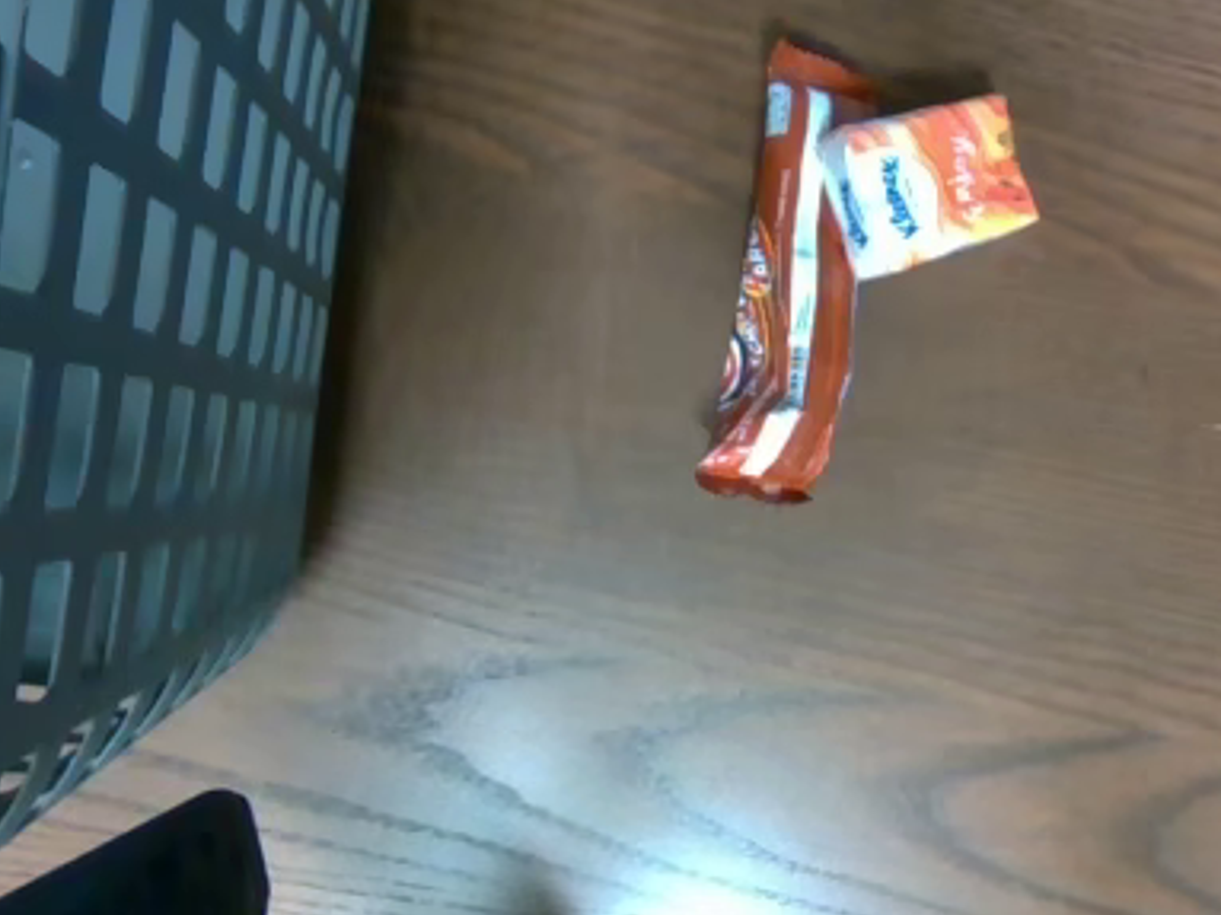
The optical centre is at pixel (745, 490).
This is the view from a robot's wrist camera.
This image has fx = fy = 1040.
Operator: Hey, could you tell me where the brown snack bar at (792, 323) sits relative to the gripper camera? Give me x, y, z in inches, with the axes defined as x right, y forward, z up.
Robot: (0.6, 14.8, 2.4)
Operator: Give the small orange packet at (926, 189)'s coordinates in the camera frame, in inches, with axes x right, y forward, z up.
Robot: (2.5, 14.3, 4.1)
